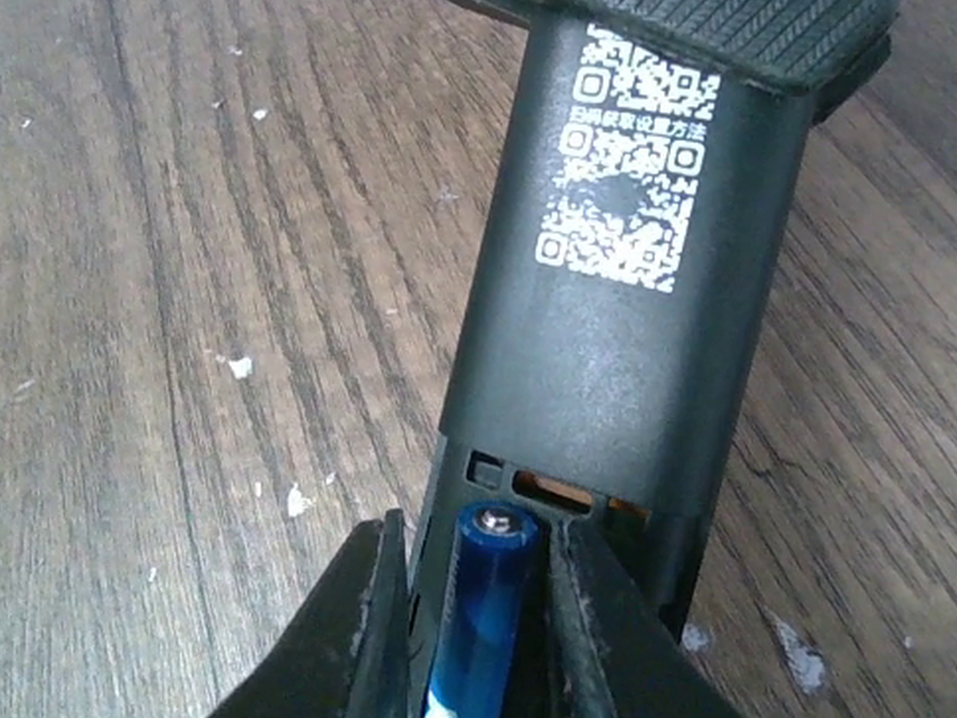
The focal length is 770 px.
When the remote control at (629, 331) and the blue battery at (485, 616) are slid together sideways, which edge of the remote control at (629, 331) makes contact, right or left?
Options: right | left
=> left
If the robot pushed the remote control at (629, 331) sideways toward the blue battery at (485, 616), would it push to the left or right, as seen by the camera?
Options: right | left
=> left
